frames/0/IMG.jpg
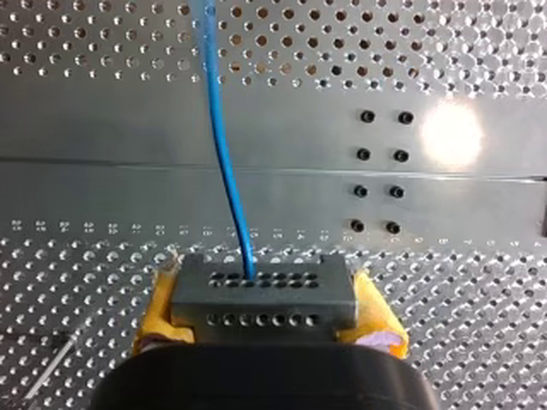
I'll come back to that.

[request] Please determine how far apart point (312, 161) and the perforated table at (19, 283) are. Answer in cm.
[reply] 27.1 cm.
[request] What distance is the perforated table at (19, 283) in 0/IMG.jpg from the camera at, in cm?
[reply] 43.7 cm.
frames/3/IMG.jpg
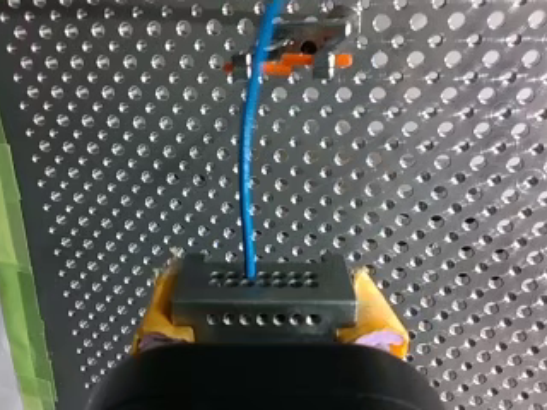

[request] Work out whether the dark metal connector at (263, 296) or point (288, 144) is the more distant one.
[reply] Point (288, 144).
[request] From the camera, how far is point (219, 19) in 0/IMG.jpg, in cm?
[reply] 40.0 cm.
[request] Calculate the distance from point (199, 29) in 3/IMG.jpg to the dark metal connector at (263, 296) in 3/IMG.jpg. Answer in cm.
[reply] 24.9 cm.
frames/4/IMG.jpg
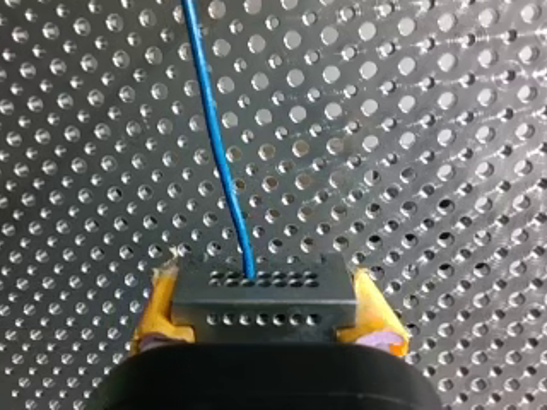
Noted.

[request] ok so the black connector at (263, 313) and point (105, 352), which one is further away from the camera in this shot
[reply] Point (105, 352).
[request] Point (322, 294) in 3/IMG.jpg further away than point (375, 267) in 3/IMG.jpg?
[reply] Nope.
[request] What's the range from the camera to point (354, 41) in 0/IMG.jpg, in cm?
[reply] 40.6 cm.
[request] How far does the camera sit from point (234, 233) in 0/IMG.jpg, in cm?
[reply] 43.4 cm.
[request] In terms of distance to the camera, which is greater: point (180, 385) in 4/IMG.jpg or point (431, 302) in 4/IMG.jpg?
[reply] Point (431, 302) in 4/IMG.jpg.
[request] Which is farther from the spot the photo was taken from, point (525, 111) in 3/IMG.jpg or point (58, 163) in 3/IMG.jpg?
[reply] Point (58, 163) in 3/IMG.jpg.
